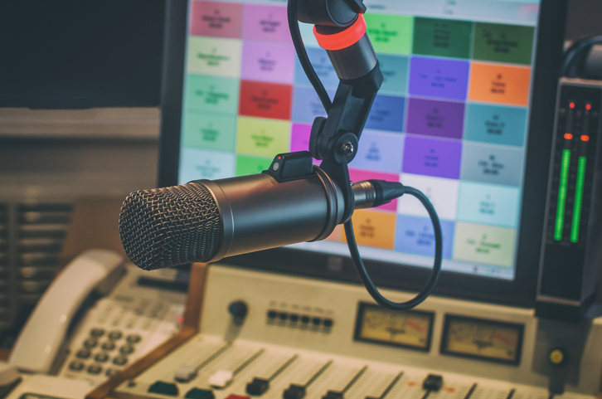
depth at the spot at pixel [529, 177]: 861 millimeters.
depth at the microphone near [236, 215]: 555 millimeters.
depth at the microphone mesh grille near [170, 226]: 537 millimeters.
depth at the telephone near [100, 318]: 954 millimeters.
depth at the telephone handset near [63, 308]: 926 millimeters.
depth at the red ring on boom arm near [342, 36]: 576 millimeters.
